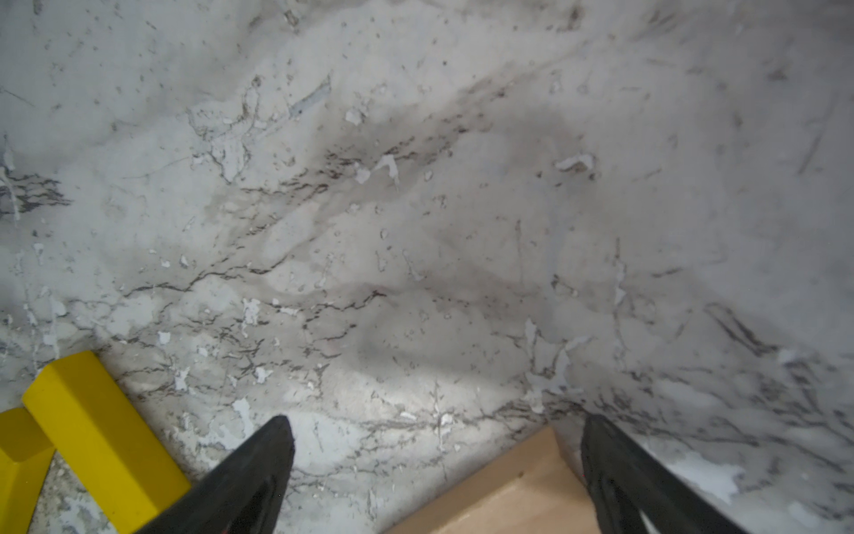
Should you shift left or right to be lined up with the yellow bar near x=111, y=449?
left
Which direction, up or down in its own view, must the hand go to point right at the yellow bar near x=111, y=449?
Should be down.
